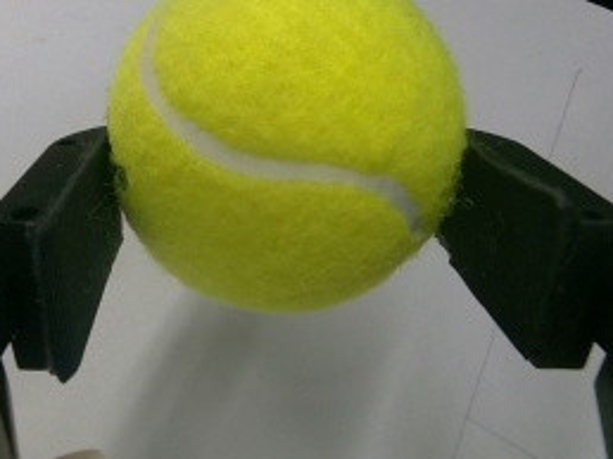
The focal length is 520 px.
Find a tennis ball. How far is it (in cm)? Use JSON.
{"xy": [286, 108], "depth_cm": 6.5}
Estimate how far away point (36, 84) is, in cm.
20.6
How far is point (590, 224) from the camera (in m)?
0.07
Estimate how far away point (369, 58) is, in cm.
6.6
